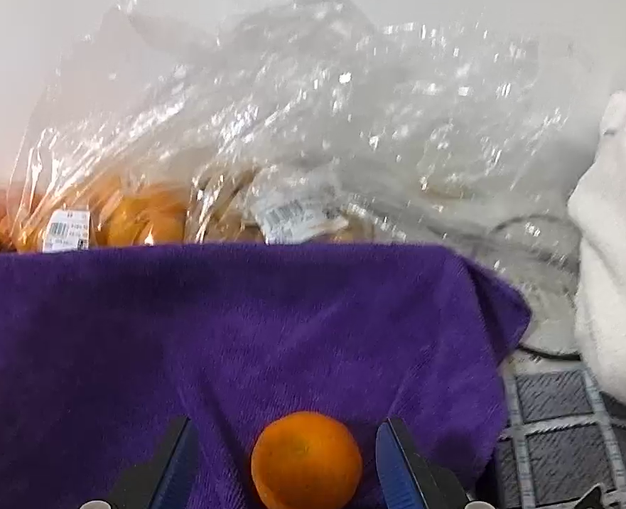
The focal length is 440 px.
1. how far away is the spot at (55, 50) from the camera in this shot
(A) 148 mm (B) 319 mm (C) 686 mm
B
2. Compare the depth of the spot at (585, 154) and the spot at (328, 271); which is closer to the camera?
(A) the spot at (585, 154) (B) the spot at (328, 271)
B
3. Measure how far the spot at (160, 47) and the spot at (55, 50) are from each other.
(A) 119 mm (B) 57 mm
A
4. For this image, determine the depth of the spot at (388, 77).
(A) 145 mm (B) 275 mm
B
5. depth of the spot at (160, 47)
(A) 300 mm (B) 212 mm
A
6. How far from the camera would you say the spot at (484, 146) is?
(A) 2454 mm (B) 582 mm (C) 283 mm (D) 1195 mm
C
